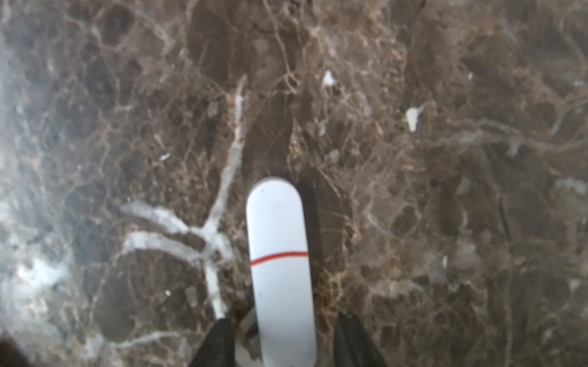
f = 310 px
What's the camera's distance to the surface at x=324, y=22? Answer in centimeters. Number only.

9.0

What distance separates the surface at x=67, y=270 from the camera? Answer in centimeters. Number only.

8.8

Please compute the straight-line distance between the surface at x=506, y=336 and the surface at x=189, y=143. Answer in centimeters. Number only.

13.5

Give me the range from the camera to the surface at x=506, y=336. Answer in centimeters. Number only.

12.4

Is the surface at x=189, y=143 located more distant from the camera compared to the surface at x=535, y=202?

no

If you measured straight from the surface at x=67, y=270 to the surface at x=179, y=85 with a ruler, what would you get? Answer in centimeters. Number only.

5.9

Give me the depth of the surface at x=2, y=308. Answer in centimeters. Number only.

8.7

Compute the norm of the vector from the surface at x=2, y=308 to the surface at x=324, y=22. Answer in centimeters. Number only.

12.1

